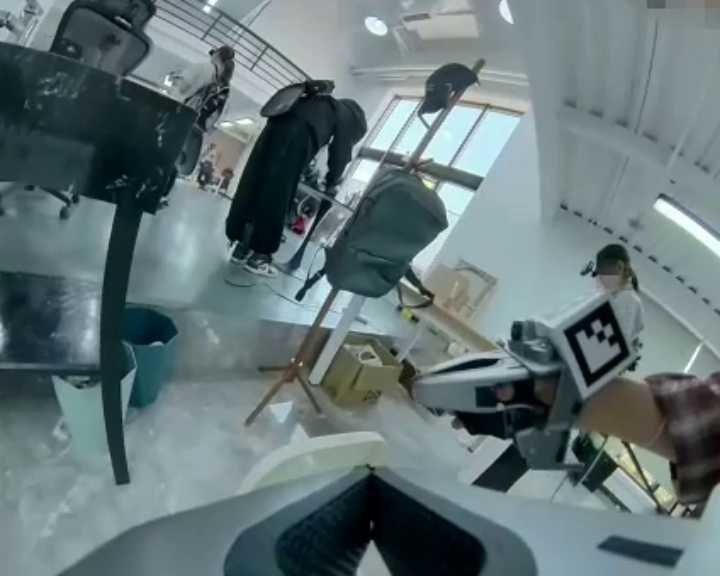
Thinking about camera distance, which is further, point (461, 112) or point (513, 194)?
point (461, 112)

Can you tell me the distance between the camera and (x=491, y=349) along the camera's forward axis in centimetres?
85.6

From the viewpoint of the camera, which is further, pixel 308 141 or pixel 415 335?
pixel 415 335

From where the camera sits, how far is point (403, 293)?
108.8 cm

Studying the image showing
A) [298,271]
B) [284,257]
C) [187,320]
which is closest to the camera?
[187,320]

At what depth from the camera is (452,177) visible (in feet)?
15.08

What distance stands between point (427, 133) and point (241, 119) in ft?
22.54

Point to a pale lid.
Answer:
[316, 454]

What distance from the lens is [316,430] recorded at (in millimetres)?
1047

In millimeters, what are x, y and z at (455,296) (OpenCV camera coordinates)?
(1454, 100, 3764)

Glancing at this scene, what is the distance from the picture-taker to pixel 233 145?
19.891 ft

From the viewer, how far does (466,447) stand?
1.51 meters

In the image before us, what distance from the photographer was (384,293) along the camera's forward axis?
1.02 m

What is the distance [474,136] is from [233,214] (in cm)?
483.7

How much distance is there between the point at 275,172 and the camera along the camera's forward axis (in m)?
1.42

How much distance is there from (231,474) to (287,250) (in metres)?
2.85

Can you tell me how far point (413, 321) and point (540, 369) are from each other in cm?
347.0

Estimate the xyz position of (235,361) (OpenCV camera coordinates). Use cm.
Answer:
(-60.0, 33.1, 112.0)
